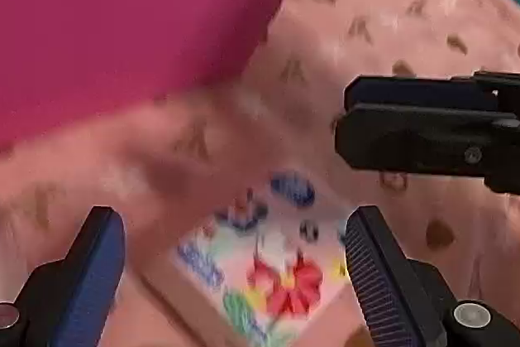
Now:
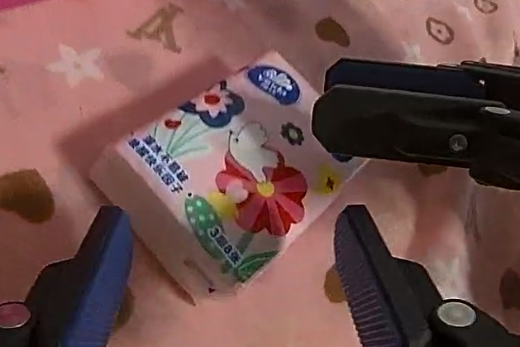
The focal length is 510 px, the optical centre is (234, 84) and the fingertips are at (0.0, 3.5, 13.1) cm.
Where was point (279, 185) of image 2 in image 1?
[299, 276]
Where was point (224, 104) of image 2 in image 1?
[251, 211]
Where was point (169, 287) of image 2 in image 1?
out of view
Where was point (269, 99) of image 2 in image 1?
[288, 204]
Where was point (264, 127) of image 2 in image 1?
[284, 229]
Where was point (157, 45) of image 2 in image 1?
[191, 158]
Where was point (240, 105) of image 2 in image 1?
[264, 211]
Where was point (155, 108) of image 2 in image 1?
[193, 217]
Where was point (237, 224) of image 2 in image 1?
[266, 312]
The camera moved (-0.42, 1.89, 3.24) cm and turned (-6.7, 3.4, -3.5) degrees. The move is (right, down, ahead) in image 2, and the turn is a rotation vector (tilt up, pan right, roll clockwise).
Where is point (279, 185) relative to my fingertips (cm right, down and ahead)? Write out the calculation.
In image 1: (299, 276)
Lens distortion: too large to triangulate
Depth ≈ 14.4 cm
Right of the camera = (x - centre x) × depth / focal length = (279 - 234) × 14.4 / 510 = 1.3 cm
Down from the camera = (y - centre y) × depth / focal length = (185 - 84) × 14.4 / 510 = 2.9 cm
From the fingertips = (right, down, depth) - fingertips = (1.3, 2.9, 14.4) - (0.0, 3.5, 13.1) = (1.3, -0.6, 1.3) cm
Would the fingertips close on that exact spot? maybe
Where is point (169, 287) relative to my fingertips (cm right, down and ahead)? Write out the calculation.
In image 1: out of view, so can't triangulate
Depth ≈ 13.9 cm
Right of the camera ≈ -1.9 cm
Down from the camera ≈ 5.9 cm
From the fingertips = (right, down, depth) - fingertips = (-1.9, 5.9, 13.9) - (0.0, 3.5, 13.1) = (-1.9, 2.4, 0.8) cm
Would the fingertips close on that exact spot? no
